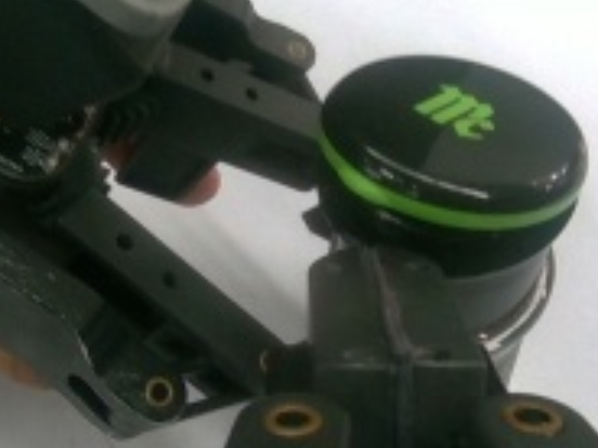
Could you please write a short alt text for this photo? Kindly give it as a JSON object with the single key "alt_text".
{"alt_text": "A dark mechanical gripper beside a container with a glossy black top and green trim, on a pale surface."}
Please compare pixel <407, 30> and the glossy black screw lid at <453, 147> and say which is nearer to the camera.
the glossy black screw lid at <453, 147>
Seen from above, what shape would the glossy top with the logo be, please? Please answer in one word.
Round
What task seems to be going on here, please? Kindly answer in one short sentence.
A gripper seems to be grasping or reaching for a container with a black and green top.
